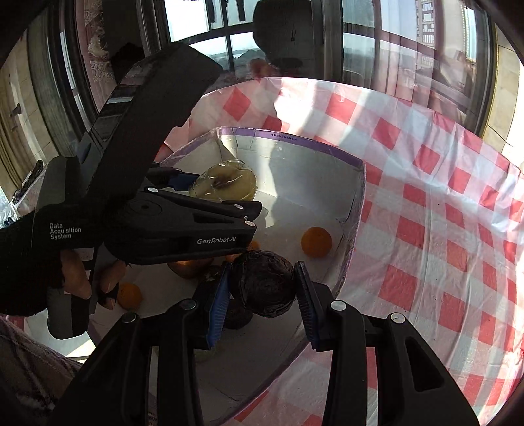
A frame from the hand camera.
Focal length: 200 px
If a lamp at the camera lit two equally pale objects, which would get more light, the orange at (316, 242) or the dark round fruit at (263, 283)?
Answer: The dark round fruit.
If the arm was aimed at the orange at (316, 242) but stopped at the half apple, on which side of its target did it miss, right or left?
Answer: Left.
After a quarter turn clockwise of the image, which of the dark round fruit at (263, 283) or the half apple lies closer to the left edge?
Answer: The dark round fruit.
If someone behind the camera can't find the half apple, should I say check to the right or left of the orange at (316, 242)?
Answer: Left.
